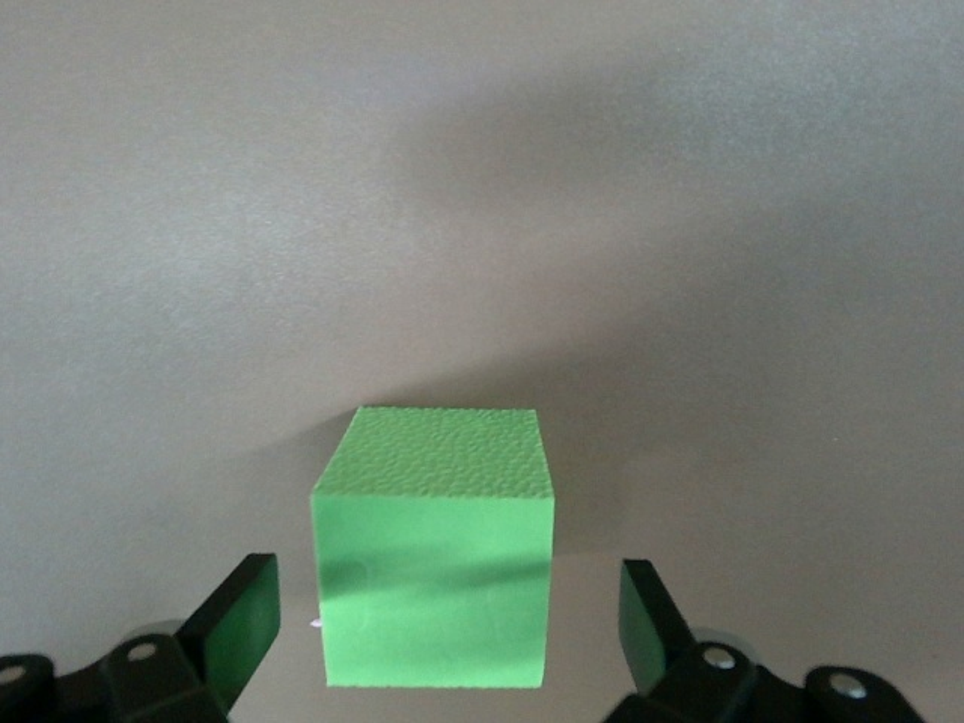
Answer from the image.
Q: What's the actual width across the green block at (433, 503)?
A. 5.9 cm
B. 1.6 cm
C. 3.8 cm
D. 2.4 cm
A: A.
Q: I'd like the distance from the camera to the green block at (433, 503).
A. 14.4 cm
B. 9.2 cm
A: A.
